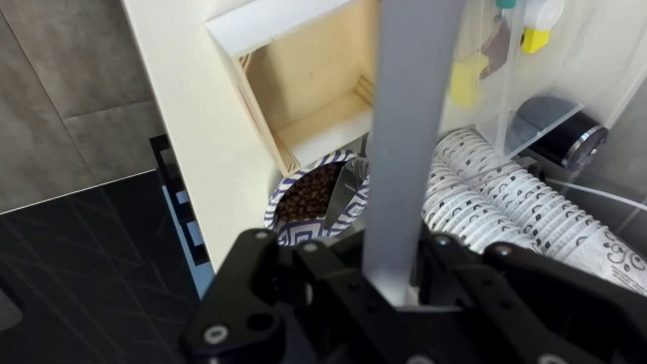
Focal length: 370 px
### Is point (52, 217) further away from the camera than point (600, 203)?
yes

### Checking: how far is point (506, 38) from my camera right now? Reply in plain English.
It's 0.457 m away.

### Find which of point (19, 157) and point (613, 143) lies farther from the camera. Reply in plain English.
Point (19, 157) is further.

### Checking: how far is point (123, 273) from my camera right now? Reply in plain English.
Maybe 1.327 m.

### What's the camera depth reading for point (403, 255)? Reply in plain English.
About 0.109 m from the camera.

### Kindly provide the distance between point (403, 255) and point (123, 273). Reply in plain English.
Estimated: 1.461 m.

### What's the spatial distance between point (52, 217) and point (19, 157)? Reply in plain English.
Around 0.246 m.

